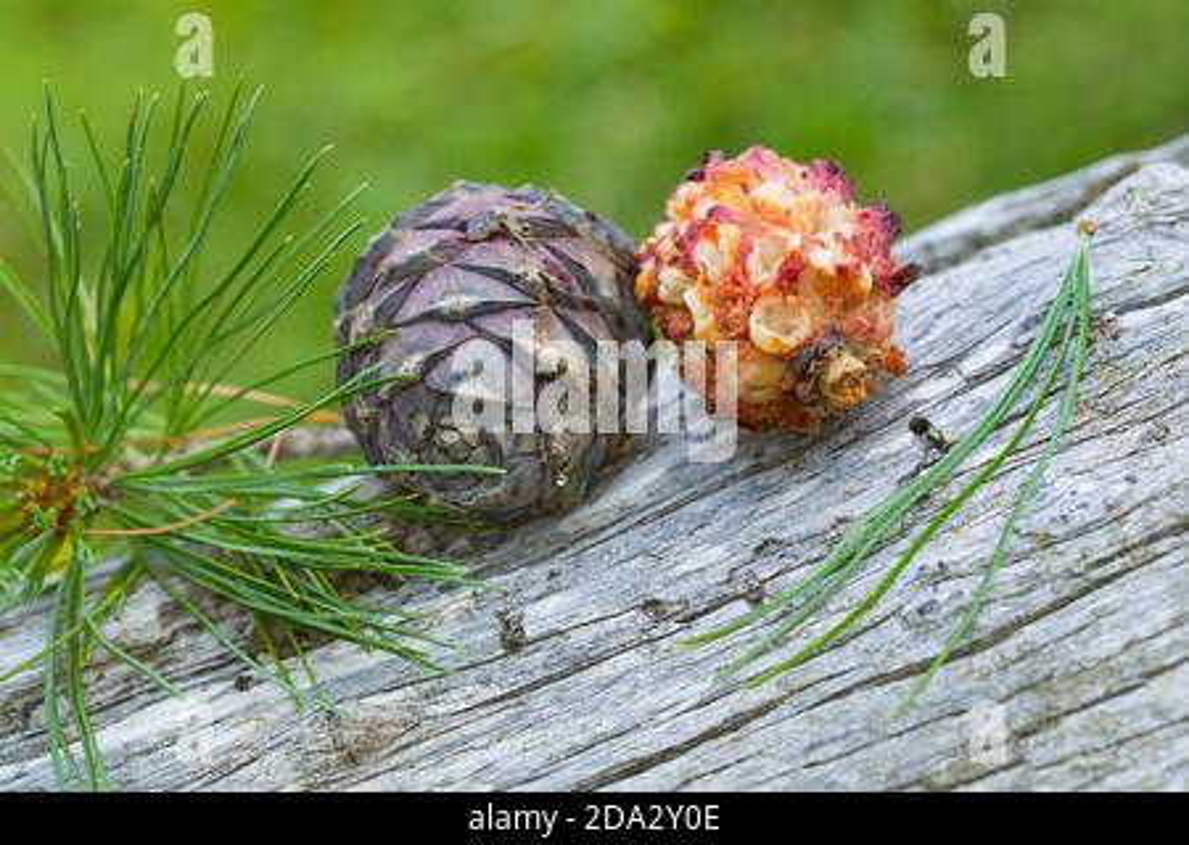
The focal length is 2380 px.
What's the depth of the red and yellow pine cone near 778,283 in this frame, in m? Answer in JSON.
Answer: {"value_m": 0.383}
Checking: how far is the damaged pine cone near 484,318 from my camera right now, in m? Answer in JSON.
Answer: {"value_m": 0.390}
Compute the depth of the pine needle near 904,500 in camera coordinates. [m] Answer in JSON.
Answer: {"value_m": 0.370}
